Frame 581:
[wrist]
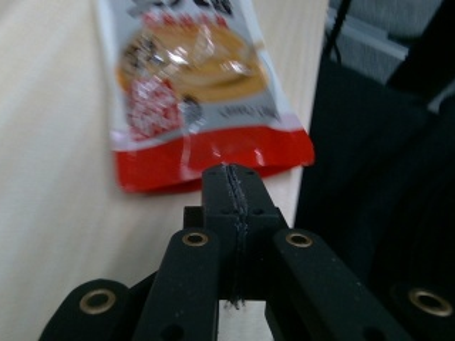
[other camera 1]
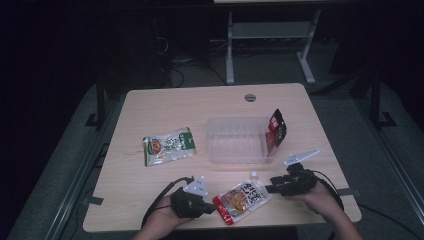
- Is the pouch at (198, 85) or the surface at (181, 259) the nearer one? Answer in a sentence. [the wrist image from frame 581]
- The surface at (181, 259) is closest.
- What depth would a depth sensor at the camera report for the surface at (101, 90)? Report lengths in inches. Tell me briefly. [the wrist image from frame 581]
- 5.8in or so.
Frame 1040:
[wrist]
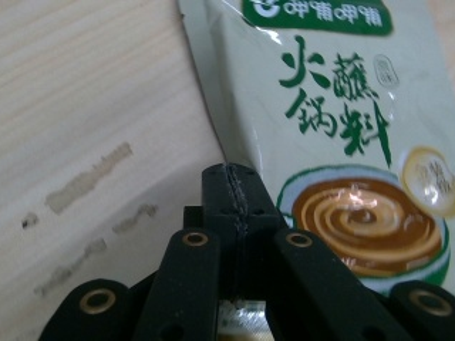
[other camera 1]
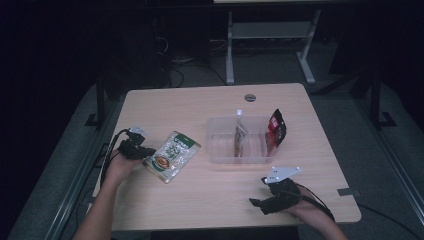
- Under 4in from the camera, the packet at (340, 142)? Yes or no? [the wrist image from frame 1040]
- No.
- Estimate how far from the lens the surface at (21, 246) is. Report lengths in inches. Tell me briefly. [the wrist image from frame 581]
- About 4.4in.
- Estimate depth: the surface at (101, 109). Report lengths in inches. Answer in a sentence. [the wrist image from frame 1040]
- Its depth is about 5.0in.
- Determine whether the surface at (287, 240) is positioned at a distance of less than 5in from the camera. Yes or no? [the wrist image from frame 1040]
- Yes.
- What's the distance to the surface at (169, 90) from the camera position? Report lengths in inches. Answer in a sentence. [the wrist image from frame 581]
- It's roughly 5.5in from the lens.
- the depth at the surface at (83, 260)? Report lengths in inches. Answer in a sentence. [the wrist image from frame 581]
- The surface at (83, 260) sits about 4.6in away.
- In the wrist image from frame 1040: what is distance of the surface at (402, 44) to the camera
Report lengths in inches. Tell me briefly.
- Close to 6.3in.
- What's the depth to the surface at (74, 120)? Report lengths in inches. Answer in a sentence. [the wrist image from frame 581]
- It's roughly 5.4in from the lens.
